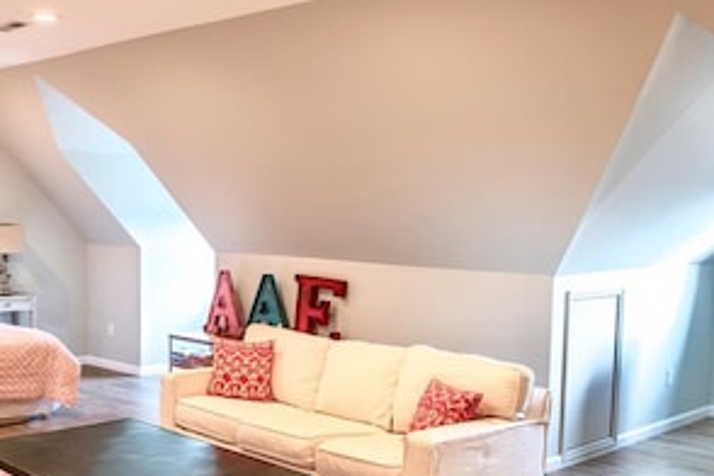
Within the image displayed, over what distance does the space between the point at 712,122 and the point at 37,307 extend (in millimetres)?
5773

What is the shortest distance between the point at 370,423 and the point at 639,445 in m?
2.30

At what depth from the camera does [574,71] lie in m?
4.08

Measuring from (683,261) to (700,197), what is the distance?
1.01m

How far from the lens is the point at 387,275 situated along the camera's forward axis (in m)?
5.95

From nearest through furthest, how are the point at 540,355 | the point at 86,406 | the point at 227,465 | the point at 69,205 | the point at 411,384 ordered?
the point at 227,465 < the point at 411,384 < the point at 540,355 < the point at 86,406 < the point at 69,205

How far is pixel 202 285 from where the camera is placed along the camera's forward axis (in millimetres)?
8440

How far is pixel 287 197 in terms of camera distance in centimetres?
597

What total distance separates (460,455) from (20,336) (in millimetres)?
3578

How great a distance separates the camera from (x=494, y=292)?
542cm

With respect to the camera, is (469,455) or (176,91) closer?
(469,455)

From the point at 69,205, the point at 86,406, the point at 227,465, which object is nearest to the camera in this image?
the point at 227,465

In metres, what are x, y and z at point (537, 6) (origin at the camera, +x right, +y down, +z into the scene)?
(0.73, -0.94, 3.89)

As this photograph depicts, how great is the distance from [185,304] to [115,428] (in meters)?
4.15

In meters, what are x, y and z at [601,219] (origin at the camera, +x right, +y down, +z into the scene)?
(1.25, -0.09, 4.91)

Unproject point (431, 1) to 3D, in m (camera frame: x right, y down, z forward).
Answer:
(0.31, -1.02, 4.11)

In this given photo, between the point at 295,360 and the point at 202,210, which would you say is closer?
the point at 295,360

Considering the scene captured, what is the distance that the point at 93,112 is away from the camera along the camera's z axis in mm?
6344

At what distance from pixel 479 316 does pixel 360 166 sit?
1.13 m

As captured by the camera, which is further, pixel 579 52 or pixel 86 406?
pixel 86 406

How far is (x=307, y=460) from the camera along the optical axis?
4.05 metres

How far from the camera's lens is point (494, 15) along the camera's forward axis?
159 inches

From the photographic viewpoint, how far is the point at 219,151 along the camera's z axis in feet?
19.6
